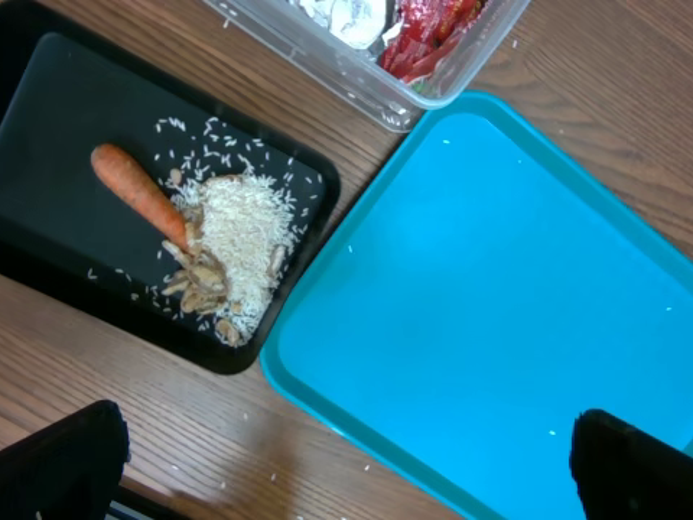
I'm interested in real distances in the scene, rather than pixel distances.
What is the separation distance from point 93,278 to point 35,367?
92 mm

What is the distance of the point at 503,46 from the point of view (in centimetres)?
38.4

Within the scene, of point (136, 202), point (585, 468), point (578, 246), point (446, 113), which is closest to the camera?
point (585, 468)

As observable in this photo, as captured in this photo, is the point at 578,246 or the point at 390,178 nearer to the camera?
the point at 390,178

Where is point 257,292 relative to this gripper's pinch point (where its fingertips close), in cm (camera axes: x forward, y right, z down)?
(29.3, -7.3, -0.7)

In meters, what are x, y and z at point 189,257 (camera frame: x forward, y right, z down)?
(0.374, -0.124, -0.002)

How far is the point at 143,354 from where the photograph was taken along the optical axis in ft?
1.30

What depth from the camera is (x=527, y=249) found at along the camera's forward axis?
40.5 centimetres

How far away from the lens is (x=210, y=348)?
0.40 meters

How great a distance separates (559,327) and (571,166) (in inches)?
5.55

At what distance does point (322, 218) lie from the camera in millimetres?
383

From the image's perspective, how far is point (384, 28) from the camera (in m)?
0.35

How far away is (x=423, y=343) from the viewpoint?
0.41 m

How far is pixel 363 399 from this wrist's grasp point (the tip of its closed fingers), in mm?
330

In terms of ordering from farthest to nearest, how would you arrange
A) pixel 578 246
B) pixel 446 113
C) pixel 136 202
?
1. pixel 578 246
2. pixel 446 113
3. pixel 136 202

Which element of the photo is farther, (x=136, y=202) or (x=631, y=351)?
(x=631, y=351)

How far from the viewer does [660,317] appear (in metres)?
0.42

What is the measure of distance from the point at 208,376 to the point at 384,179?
223 mm

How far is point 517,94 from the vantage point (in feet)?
1.28

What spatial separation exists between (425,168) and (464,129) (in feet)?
0.15

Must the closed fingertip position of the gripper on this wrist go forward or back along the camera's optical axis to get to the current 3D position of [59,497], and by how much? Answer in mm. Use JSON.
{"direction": "back", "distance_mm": 18}

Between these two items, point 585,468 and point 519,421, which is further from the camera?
point 519,421

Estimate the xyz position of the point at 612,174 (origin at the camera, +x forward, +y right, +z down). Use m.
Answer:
(0.405, 0.233, -0.075)

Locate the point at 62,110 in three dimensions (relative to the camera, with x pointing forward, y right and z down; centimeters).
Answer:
(36.3, -22.0, -11.6)

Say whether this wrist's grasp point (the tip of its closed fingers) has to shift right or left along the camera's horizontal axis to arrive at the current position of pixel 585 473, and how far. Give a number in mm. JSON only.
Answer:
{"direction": "right", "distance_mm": 47}

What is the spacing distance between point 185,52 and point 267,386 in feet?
0.92

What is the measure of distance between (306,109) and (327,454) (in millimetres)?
299
